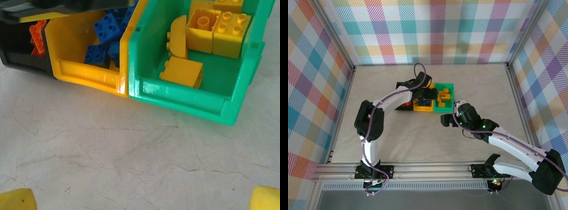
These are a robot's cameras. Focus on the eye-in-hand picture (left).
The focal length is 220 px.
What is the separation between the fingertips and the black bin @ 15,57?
The gap is 0.319 m.
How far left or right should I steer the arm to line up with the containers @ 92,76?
Just about 0.060 m left.
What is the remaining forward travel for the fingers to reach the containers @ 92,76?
I'd say 0.198 m.
